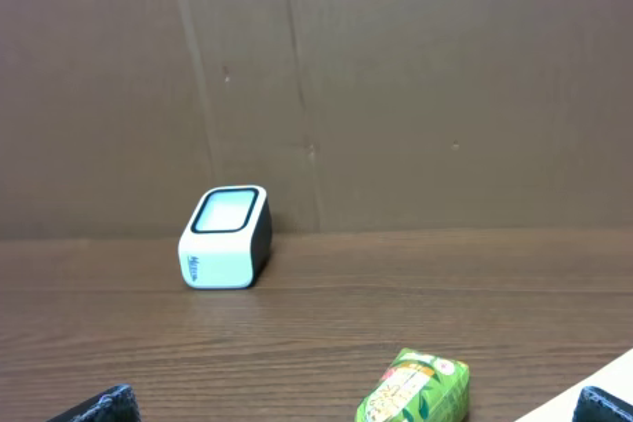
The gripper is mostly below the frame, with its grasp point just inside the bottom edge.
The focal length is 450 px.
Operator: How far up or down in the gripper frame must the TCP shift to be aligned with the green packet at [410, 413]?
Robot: 0.127 m down
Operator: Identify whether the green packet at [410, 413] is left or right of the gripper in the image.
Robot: right
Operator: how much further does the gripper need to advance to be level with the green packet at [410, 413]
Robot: approximately 0.127 m
